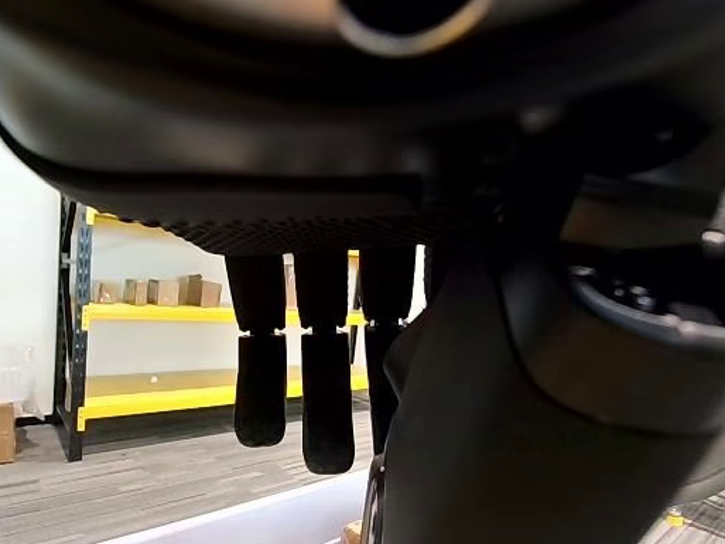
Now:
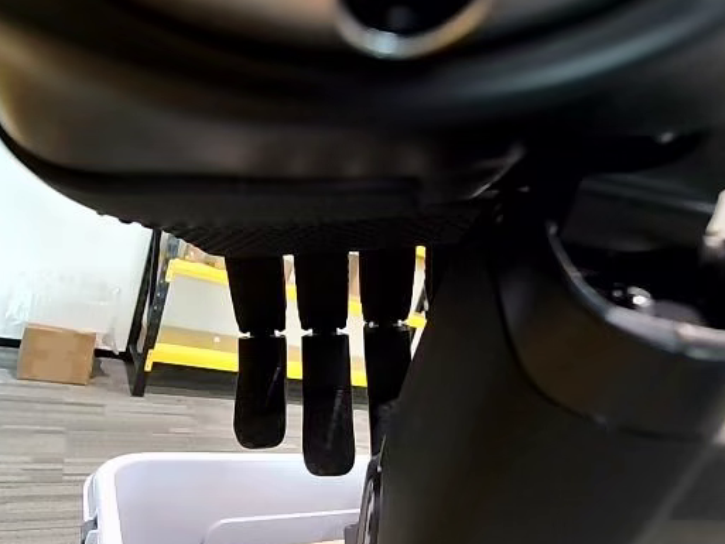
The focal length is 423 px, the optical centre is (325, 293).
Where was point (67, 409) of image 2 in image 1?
out of view
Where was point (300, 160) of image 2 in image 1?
on the gripper
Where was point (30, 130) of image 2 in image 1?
on the gripper
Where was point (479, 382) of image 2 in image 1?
on the gripper
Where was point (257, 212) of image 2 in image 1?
on the gripper
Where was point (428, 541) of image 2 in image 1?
on the gripper
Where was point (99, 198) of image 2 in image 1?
on the gripper
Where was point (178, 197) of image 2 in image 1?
on the gripper
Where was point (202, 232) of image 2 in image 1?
on the gripper
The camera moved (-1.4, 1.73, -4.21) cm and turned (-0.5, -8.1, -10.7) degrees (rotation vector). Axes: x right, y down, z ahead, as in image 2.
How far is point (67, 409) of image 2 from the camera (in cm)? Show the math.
Same point in image 1: out of view, so can't triangulate
Estimated depth ≈ 131.2 cm
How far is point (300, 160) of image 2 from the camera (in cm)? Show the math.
Same point in image 1: it moves with the camera, so can't triangulate
Estimated depth ≈ 5.8 cm
